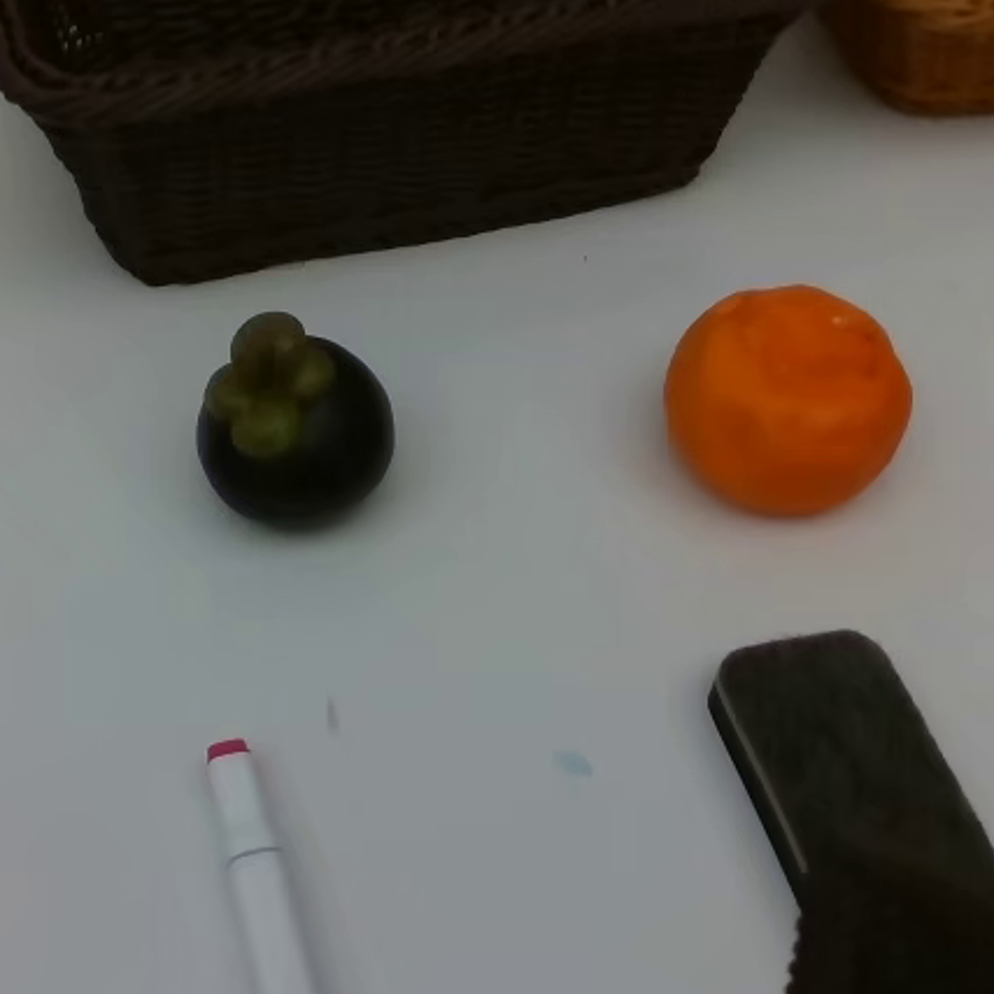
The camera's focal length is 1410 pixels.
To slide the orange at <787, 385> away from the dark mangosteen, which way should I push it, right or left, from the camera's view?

right

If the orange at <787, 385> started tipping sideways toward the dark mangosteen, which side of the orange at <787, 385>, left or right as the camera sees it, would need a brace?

left

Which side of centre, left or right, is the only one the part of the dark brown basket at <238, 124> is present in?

left

